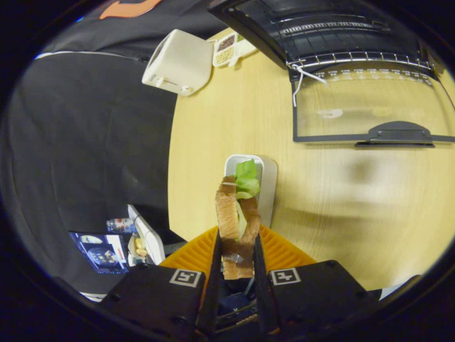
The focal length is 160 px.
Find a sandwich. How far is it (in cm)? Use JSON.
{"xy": [241, 235], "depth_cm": 11.8}
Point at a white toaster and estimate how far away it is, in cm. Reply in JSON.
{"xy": [179, 66], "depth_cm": 28.9}
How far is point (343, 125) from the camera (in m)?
0.20
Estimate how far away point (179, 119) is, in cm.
46.8
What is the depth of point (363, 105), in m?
0.17
